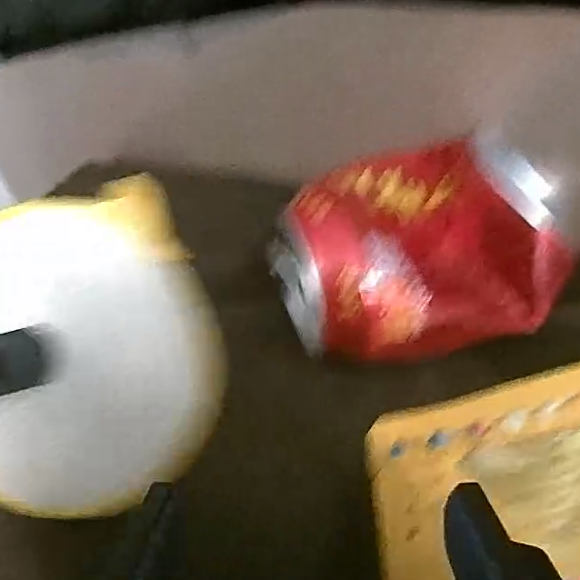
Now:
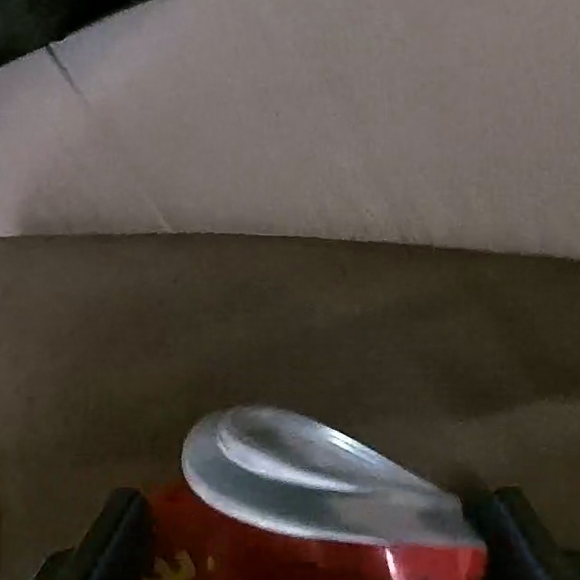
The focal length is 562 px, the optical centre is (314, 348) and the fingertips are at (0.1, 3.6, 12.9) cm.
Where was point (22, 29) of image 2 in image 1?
[171, 9]
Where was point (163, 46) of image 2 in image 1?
[262, 43]
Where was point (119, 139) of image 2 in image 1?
[213, 103]
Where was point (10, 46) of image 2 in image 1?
[155, 17]
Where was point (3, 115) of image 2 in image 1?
[124, 65]
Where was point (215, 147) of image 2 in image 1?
[280, 119]
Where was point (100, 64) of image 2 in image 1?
[212, 46]
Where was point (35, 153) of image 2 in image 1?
[144, 101]
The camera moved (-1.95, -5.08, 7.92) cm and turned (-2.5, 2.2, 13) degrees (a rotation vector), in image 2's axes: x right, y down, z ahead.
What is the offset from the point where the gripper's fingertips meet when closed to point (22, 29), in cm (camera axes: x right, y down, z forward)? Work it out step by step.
Match in image 1: (171, 9)
Lens distortion: too large to triangulate
Depth by eye ~ 14.8 cm
Right of the camera ~ -9.9 cm
Down from the camera ~ -10.8 cm
Offset = (right, down, depth) - fingertips = (-9.9, -10.8, 14.8) - (0.1, 3.6, 12.9) = (-10.0, -14.4, 1.9) cm
Between the fingers? no
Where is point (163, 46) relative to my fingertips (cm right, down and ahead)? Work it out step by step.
Match in image 1: (262, 43)
Lens distortion: too large to triangulate
Depth by eye ~ 15.4 cm
Right of the camera ~ -4.8 cm
Down from the camera ~ -9.5 cm
Offset = (right, down, depth) - fingertips = (-4.8, -9.5, 15.4) - (0.1, 3.6, 12.9) = (-4.9, -13.1, 2.5) cm
Between the fingers? no
